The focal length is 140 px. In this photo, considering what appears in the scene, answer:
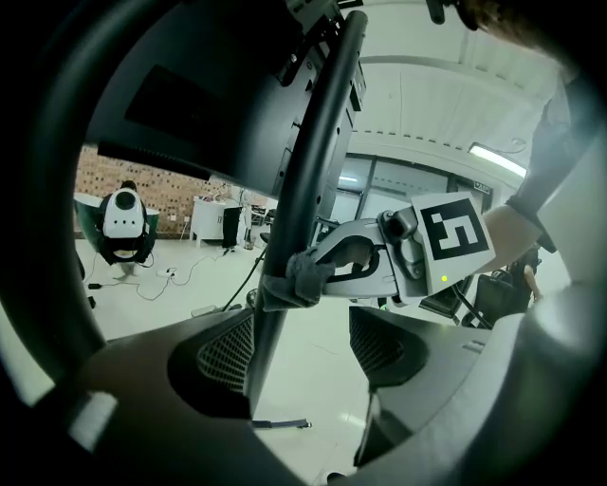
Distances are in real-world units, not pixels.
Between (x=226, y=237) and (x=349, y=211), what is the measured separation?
2580mm

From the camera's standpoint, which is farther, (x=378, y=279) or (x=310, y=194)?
(x=310, y=194)

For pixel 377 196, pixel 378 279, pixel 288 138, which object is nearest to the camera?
pixel 378 279

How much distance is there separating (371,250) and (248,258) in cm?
247.8

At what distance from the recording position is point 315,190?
0.527ft

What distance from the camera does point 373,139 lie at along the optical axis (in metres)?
2.35

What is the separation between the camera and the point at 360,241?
0.541ft

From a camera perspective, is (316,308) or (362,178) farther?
(362,178)

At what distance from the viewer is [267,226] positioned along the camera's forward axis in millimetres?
3114

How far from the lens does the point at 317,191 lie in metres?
0.16

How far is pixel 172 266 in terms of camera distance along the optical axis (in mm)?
1406

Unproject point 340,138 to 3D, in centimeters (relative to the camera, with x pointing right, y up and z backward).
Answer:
(14.3, 38.0, -45.4)

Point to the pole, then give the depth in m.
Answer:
[308,160], 0.152 m

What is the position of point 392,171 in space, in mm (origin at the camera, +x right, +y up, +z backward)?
(1939, 1500, -2617)

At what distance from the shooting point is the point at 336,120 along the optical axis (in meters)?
0.15

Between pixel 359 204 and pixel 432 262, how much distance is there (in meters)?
3.10

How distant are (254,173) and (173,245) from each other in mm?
2676

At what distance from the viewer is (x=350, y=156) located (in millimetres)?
3001
